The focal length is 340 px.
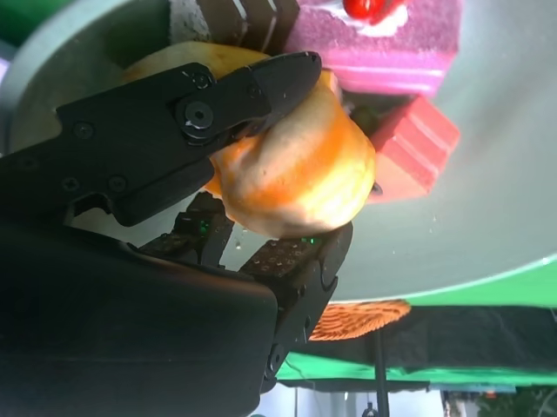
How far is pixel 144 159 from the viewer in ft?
0.236

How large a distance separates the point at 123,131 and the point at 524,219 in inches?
6.77

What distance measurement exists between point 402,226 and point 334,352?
0.682 meters

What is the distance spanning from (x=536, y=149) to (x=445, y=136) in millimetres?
41

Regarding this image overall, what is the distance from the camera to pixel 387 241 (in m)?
0.211

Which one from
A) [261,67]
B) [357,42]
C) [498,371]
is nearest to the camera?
[261,67]

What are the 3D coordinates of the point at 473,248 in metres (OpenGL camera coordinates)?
(0.101, -0.022, -0.177)

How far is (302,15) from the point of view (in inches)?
5.13

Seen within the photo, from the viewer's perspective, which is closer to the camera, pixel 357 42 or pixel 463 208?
pixel 357 42

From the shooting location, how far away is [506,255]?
16.2cm

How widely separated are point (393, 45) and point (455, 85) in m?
0.057

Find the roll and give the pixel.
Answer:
[296, 165]

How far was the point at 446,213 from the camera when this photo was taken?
0.630ft

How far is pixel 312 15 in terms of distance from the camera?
5.12 inches

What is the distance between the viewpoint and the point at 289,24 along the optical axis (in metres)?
0.133

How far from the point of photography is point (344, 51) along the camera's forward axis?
13.9cm

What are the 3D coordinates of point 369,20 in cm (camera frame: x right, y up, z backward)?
(3.4, 7.2, -13.0)

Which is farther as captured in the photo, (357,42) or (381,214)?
(381,214)
